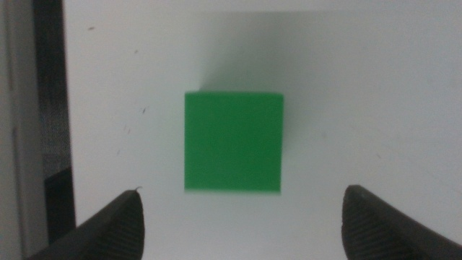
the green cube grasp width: 4.7 centimetres
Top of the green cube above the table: 5.3 centimetres
